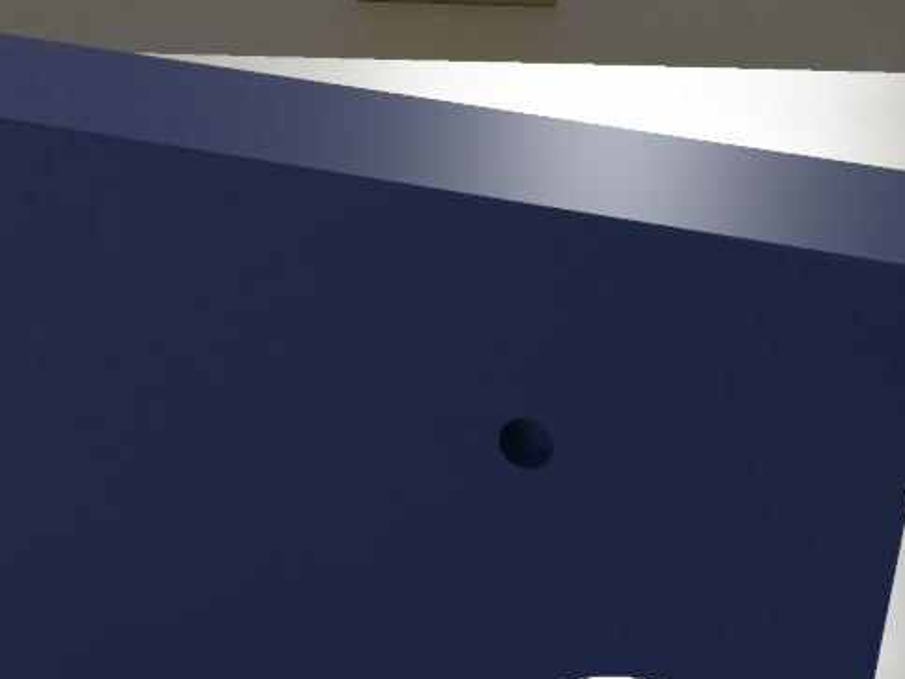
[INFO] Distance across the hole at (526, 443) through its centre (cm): 0.7
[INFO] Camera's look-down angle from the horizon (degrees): 25
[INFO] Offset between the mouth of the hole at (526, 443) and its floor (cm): 0.5
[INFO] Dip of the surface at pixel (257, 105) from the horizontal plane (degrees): 0
